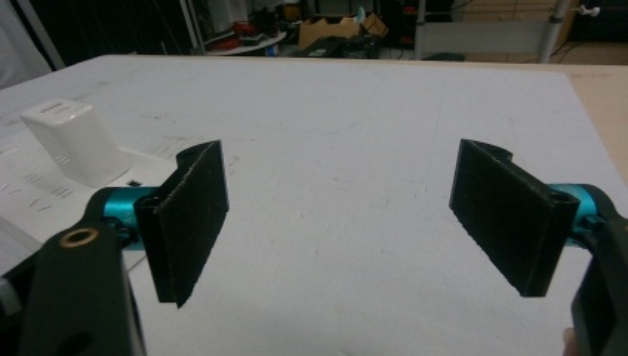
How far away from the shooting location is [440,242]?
18.4 centimetres

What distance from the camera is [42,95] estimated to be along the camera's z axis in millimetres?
477

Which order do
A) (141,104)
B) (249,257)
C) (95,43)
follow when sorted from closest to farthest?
(249,257), (141,104), (95,43)

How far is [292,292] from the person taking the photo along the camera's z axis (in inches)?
6.56

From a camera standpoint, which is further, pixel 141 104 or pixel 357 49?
pixel 357 49

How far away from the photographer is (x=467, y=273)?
166 mm

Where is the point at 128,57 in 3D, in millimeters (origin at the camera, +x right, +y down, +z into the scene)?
(-362, -234, 623)

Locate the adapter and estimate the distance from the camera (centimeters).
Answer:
(73, 140), 19.1 centimeters

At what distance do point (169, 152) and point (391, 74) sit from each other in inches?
10.81

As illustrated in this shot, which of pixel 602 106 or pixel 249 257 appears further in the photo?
pixel 602 106

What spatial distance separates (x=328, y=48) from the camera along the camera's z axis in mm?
1713

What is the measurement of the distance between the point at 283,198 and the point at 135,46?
176.3 centimetres

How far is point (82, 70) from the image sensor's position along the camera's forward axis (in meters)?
0.577

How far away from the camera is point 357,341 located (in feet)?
0.470

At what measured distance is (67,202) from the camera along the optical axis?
7.86 inches

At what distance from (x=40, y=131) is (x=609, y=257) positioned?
0.264 m

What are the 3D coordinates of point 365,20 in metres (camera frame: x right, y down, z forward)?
(0.398, -1.220, 2.491)

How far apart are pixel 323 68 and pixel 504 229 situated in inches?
15.90
